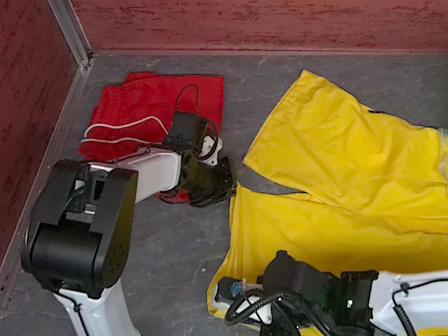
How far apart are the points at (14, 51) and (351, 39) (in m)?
0.764
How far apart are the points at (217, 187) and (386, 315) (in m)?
0.415
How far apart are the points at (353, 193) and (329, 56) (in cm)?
41.4
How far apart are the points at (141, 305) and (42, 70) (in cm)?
57.4
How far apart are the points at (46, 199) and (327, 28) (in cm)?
82.4
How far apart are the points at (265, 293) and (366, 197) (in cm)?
38.4
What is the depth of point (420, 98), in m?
1.157
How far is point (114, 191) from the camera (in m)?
0.522
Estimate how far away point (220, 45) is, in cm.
126.7
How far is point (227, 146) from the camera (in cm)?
105.9
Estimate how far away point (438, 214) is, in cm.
95.3
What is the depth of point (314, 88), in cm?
115.1
